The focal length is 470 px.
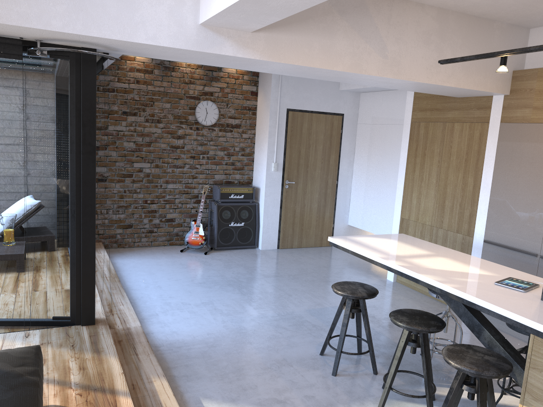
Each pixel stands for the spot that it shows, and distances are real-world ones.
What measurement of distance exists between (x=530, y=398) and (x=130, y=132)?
220 inches

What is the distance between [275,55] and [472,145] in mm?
2542

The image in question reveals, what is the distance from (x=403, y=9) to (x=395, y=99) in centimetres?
300

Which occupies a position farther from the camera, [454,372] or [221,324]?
[221,324]

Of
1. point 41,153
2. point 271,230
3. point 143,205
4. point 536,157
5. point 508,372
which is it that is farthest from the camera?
point 271,230

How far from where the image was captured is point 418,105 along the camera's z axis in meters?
5.51

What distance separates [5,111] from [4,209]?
27.6 inches

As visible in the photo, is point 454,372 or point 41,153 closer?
point 41,153

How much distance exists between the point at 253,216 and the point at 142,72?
256 cm

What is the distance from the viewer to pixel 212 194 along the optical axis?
704 centimetres

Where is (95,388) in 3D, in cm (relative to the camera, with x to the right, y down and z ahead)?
(-104, 104, 277)

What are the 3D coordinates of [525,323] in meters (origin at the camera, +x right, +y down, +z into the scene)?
(1.29, 0.57, 2.38)

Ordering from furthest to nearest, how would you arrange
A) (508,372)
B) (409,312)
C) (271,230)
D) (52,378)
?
(271,230)
(409,312)
(52,378)
(508,372)

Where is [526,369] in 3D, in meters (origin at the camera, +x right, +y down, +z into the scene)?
(1.30, 0.81, 2.39)

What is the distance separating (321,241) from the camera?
7558 millimetres

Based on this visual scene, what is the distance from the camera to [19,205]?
3.42m

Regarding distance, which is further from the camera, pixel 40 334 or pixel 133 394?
pixel 40 334

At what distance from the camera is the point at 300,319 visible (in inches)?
178

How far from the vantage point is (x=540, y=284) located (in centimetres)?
299

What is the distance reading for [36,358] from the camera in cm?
238

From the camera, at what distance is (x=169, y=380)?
3282mm

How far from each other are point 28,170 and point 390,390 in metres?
3.04

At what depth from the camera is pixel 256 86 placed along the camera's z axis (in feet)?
23.4
